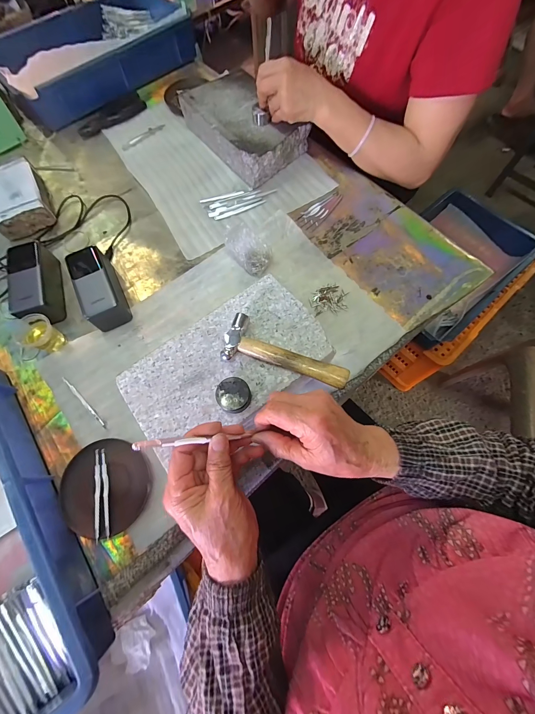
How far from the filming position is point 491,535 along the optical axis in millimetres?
237

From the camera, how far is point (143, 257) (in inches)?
19.85

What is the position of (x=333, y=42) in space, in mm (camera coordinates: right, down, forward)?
(117, -556, 510)

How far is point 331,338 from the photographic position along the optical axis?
443mm

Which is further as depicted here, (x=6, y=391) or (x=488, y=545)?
(x=6, y=391)

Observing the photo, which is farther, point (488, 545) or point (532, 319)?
point (532, 319)

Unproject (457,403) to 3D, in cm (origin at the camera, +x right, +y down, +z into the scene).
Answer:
(62.3, 15.2, 94.2)

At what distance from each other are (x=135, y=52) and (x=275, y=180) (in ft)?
1.512

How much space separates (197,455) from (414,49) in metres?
0.660

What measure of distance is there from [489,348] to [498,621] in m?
1.058

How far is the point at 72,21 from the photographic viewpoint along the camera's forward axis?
2.443 ft

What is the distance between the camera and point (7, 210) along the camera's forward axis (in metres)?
0.506

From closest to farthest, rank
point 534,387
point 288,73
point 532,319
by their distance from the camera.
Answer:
point 288,73 → point 534,387 → point 532,319

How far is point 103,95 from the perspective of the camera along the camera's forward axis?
65.7 centimetres

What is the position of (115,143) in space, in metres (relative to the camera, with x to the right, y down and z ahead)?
(-0.327, -0.461, 0.621)

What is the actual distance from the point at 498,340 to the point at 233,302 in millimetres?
1080

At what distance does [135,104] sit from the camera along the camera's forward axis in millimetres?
668

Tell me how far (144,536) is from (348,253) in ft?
1.709

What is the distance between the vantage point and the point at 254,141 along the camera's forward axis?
527 mm

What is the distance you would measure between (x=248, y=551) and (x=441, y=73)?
69.8 centimetres

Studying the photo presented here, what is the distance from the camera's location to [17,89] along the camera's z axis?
0.562 meters

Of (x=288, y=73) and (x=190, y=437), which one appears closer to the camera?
(x=190, y=437)

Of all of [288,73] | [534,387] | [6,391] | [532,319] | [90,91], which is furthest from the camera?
[532,319]
